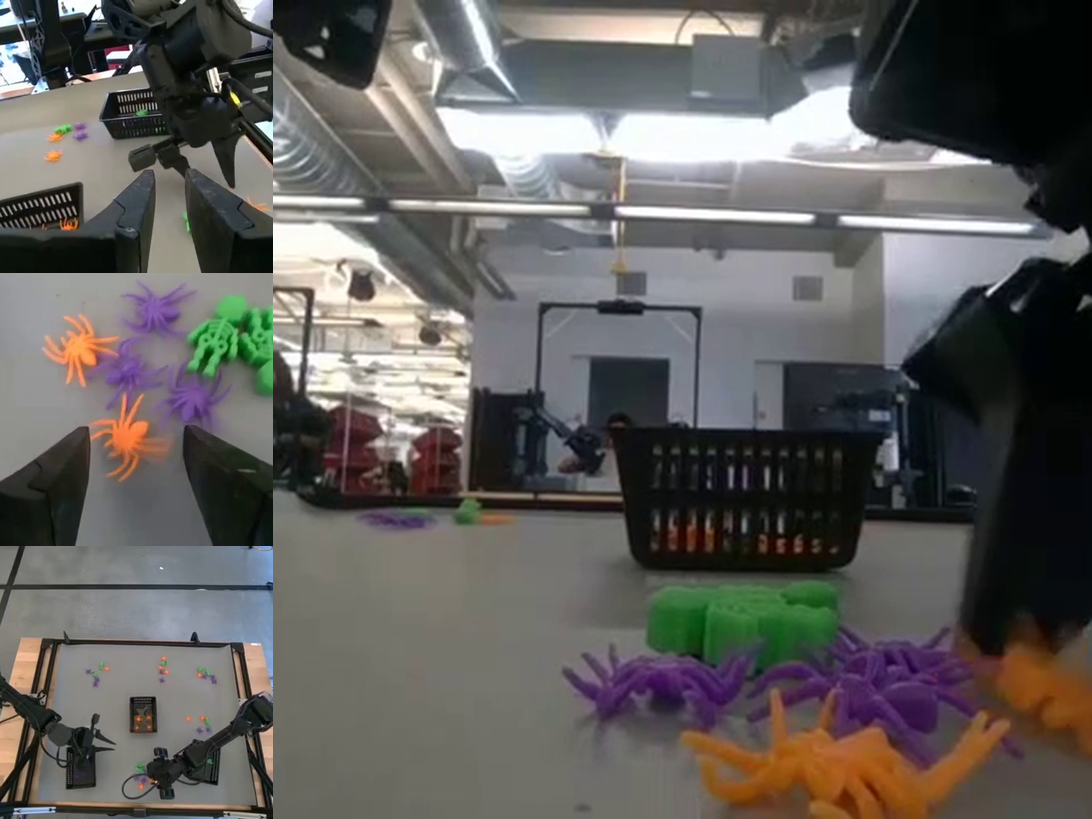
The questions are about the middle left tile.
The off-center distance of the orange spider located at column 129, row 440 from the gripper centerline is 0.4cm left.
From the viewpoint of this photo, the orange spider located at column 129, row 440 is 11.6cm away.
